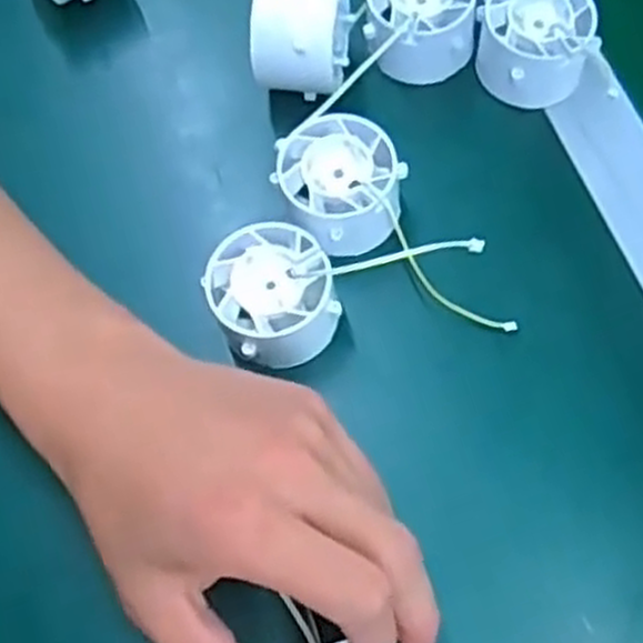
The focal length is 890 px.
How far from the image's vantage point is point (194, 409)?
29.8 cm

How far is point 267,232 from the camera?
36.1 centimetres

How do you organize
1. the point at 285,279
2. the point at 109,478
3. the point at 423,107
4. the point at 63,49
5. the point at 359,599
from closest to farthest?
the point at 359,599
the point at 109,478
the point at 285,279
the point at 423,107
the point at 63,49

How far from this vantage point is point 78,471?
30.0cm

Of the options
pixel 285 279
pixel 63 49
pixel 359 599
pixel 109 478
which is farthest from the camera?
pixel 63 49

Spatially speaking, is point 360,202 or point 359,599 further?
point 360,202

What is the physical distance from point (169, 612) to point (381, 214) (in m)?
0.17

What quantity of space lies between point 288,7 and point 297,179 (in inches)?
3.00

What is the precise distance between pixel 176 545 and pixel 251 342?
9.9 centimetres

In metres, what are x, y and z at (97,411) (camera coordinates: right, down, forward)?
(-0.073, 0.030, 0.301)

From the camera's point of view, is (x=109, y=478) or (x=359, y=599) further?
(x=109, y=478)

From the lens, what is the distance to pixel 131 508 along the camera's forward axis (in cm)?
28.4

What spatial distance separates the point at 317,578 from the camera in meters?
0.27

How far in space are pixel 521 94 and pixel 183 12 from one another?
177mm

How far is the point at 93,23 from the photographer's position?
0.46 m

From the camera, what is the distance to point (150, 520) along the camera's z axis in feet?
0.92

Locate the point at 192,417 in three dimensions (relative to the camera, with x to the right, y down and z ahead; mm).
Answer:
(-42, 31, 294)

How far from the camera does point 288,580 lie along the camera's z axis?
267 millimetres

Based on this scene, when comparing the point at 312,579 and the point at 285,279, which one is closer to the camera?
the point at 312,579

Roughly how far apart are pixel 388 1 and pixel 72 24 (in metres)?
0.16

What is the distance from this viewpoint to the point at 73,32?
1.506 feet

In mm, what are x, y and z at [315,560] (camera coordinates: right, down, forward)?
(-1, 72, 268)
